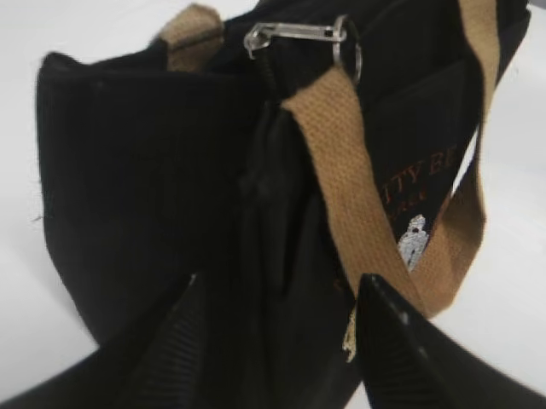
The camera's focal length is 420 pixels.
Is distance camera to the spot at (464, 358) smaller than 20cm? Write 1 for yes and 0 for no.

1

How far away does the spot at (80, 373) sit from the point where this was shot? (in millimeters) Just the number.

71

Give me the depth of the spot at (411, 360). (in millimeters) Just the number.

78

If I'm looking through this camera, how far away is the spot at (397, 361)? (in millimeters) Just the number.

86

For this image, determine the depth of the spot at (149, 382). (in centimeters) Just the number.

7.4

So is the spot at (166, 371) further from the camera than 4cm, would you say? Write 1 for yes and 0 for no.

1

